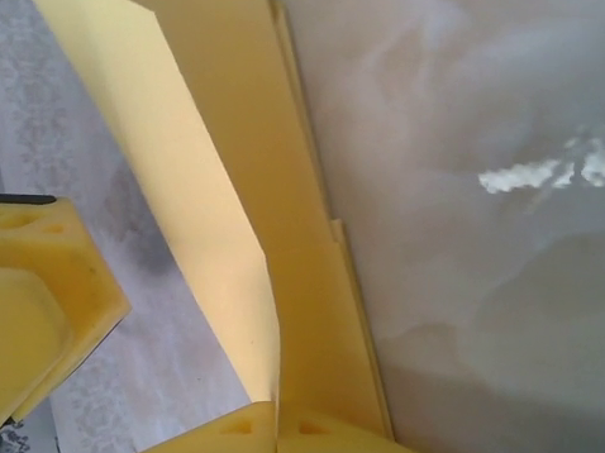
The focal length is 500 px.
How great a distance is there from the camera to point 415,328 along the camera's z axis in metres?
0.079

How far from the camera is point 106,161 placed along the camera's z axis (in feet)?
0.660

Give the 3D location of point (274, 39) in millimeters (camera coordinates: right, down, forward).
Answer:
(-5, -33, 90)

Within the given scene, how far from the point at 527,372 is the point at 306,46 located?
6.3 centimetres

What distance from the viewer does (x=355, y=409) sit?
0.086m

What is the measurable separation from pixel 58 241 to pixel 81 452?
15.46 inches

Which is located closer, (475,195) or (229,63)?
(475,195)

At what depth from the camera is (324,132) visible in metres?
0.089

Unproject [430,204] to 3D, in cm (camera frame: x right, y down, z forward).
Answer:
(1.8, -0.3, 7.3)

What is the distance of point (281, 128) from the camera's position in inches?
3.49

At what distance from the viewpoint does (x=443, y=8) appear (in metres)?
0.066

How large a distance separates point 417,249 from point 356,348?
0.072 feet

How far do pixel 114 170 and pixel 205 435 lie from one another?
0.143 m

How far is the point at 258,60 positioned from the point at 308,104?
0.012 meters

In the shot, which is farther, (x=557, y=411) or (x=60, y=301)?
(x=60, y=301)

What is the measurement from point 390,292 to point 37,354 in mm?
60

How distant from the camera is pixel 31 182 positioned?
0.386 meters

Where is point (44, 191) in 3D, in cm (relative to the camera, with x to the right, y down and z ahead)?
(-18.1, -2.5, 34.1)

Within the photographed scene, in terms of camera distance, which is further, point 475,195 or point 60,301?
point 60,301

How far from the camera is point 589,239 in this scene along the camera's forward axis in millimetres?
56

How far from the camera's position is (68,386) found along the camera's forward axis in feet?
1.308
